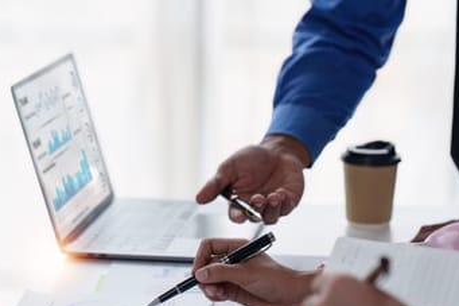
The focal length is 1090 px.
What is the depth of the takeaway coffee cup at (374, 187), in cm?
169.8
